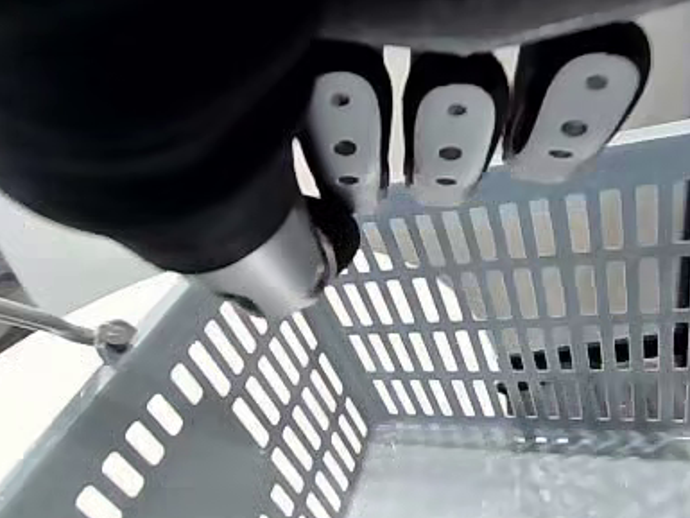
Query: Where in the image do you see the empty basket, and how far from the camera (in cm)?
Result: (511, 307), 29 cm
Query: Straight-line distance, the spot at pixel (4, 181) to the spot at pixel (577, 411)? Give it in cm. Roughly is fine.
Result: 33 cm
